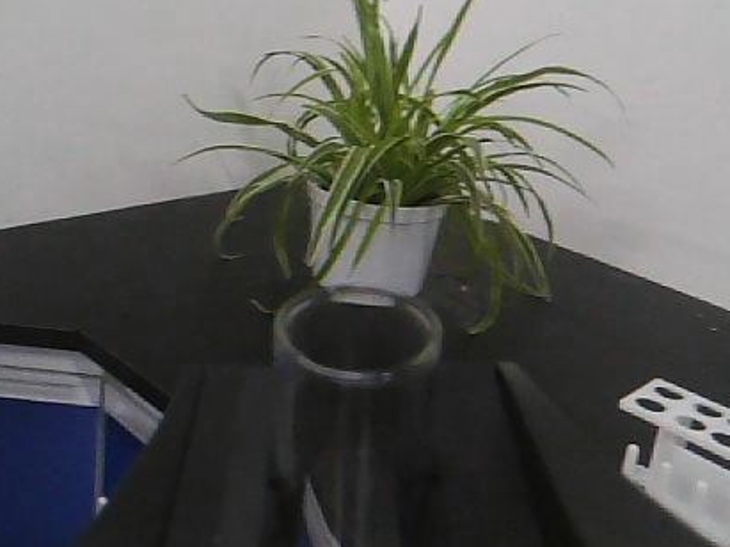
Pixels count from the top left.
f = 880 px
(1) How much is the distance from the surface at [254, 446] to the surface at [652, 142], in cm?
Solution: About 121.4 cm, straight-line.
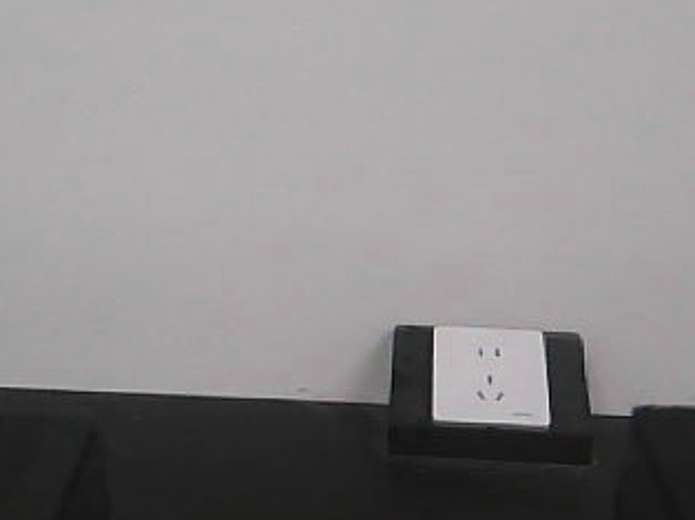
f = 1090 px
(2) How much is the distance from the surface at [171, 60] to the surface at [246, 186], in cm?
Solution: About 11.2 cm, straight-line.
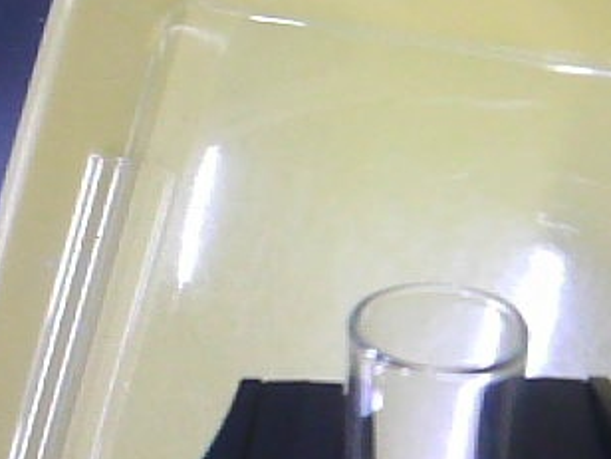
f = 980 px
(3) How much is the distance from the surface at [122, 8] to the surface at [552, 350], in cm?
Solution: About 19.8 cm, straight-line.
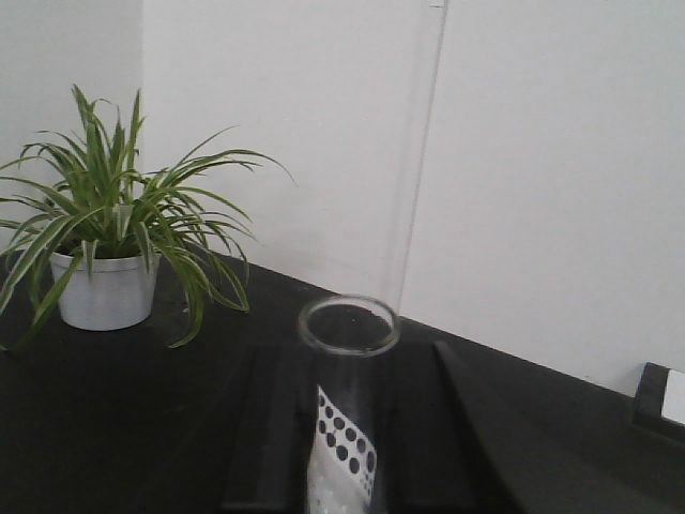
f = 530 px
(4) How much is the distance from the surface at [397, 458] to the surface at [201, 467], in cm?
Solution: About 2.9 cm, straight-line.
